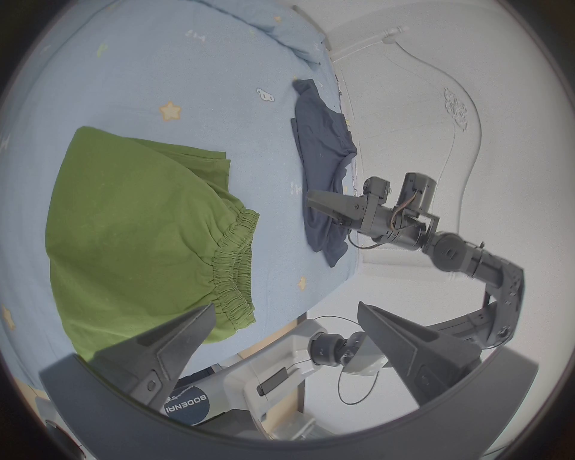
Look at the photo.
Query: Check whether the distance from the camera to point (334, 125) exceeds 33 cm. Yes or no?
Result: yes
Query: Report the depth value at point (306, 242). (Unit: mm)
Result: 405 mm
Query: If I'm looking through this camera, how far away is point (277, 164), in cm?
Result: 33.4 cm
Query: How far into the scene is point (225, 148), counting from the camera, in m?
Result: 0.244 m
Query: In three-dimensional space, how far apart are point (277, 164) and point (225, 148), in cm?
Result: 12.5 cm
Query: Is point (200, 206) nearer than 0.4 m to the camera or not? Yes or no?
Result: yes
